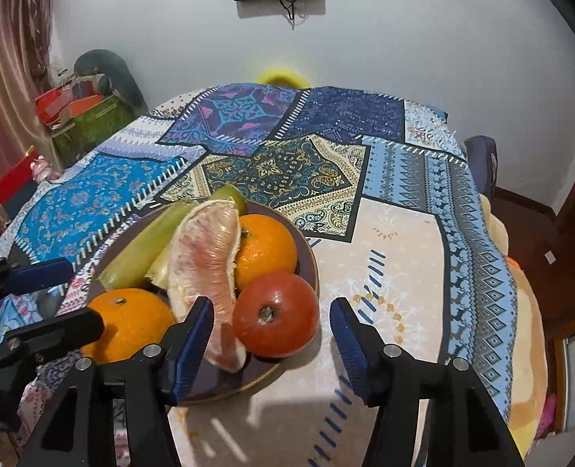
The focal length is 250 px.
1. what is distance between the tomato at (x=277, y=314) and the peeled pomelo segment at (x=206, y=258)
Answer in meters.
Somewhere around 0.058 m.
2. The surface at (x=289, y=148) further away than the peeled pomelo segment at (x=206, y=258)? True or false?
true
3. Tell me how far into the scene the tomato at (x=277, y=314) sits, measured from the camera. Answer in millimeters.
It's roughly 115 mm from the lens.
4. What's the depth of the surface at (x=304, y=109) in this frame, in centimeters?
Depth: 42.8 cm.
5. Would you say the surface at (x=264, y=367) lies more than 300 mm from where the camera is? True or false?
false
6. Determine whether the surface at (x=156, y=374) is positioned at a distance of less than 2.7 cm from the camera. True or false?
false
